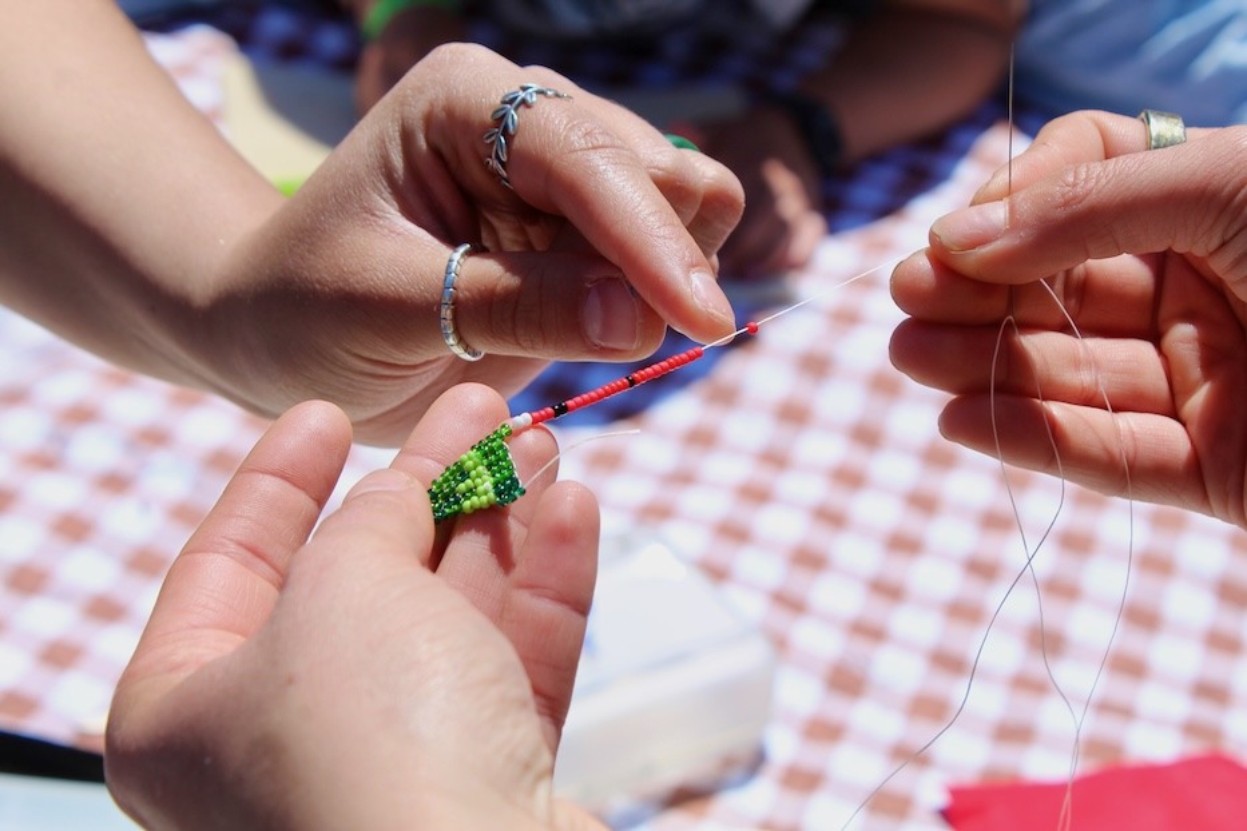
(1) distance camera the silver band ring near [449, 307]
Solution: 318 millimeters
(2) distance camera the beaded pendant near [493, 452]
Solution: 306 millimeters
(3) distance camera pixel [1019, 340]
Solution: 346 millimeters
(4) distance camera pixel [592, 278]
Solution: 311 millimeters
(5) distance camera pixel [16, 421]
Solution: 454 millimeters
